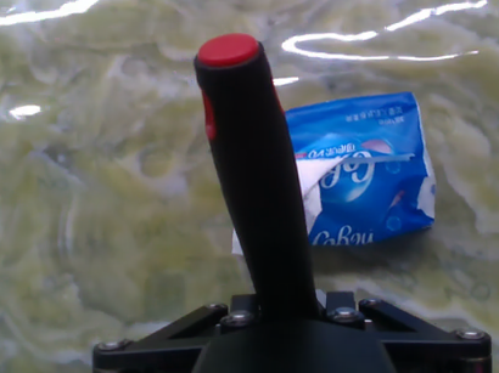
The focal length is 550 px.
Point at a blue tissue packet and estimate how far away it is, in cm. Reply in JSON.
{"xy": [364, 129], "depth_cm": 39.6}
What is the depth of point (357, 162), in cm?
37.8
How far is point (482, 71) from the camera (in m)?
0.440
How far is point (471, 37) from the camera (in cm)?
45.0
